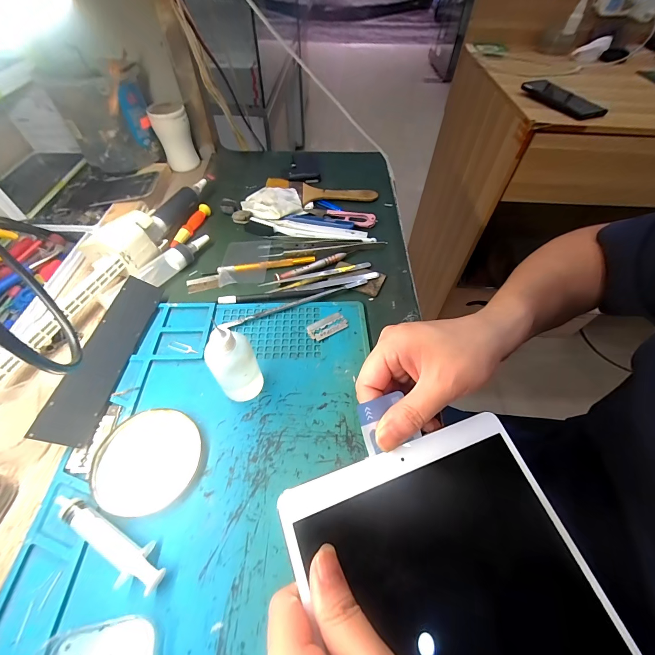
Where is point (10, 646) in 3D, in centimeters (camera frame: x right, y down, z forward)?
(-18.3, 18.5, 17.5)

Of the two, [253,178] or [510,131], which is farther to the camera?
[510,131]

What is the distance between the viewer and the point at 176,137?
0.464m

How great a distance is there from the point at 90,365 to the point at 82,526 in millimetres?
127

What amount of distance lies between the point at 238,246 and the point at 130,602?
0.341 m

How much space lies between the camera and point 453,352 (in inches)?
8.20

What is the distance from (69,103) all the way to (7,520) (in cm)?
47.9

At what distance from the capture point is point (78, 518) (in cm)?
20.0

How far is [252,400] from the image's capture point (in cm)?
26.4

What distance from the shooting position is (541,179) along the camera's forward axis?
0.657 m

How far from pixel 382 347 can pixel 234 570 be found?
17.7 cm

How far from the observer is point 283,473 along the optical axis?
0.756 feet

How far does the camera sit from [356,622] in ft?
0.476

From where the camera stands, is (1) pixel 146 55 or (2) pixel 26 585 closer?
(2) pixel 26 585

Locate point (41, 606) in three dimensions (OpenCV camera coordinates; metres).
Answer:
(-0.176, 0.171, 0.186)

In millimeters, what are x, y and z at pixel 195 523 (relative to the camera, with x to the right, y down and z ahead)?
(-92, 137, 212)

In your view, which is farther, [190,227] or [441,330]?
[190,227]

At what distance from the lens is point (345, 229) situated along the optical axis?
0.402m

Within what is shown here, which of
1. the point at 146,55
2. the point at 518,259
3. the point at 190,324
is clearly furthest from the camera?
the point at 518,259

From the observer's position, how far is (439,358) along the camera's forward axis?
0.209 meters

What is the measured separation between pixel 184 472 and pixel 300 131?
2238 millimetres

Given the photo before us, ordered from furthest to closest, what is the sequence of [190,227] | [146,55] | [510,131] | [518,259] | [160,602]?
[518,259] → [510,131] → [146,55] → [190,227] → [160,602]

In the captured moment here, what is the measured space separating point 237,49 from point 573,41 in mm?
972
